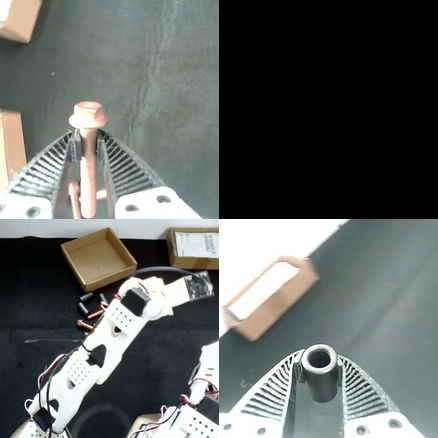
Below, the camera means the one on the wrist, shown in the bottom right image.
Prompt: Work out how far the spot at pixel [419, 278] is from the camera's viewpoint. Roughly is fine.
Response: 15 inches

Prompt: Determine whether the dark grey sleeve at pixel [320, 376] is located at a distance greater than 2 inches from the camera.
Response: yes

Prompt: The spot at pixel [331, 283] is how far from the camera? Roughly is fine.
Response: 19 inches

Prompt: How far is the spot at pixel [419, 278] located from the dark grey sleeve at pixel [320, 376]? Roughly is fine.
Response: 13 inches

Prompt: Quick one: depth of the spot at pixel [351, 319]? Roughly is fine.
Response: 15 inches

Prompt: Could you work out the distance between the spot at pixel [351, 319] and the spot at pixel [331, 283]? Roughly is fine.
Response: 5 inches

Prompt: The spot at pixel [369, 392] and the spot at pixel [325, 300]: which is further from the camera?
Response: the spot at pixel [325, 300]

